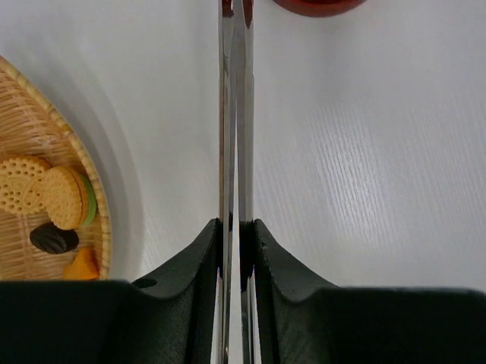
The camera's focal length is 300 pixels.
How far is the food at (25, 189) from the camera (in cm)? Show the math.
Real size: about 4.7 cm
Opposite edges: (25, 156), (25, 214)
Size in the image = 214 - 156 = 58 px
Depth = focal length * real size / size in the image = 300 * 4.7 / 58 = 24.3 cm
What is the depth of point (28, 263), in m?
0.253
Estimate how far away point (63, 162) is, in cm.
24.1
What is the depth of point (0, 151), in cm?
23.4
